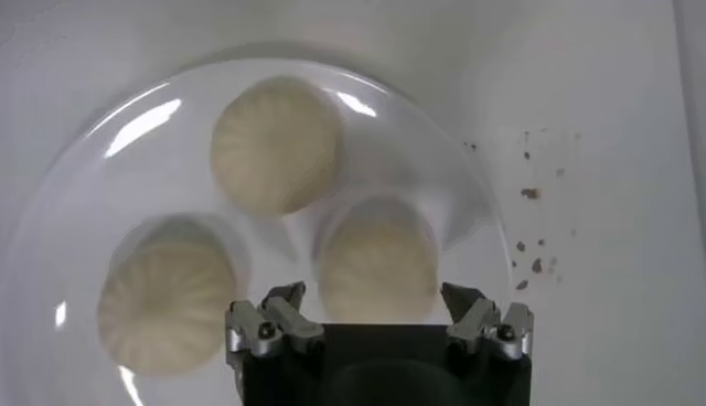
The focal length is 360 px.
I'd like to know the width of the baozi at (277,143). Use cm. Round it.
9

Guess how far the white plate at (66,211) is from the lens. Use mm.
214

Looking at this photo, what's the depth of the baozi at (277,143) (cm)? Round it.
22

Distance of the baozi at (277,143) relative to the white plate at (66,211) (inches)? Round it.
5

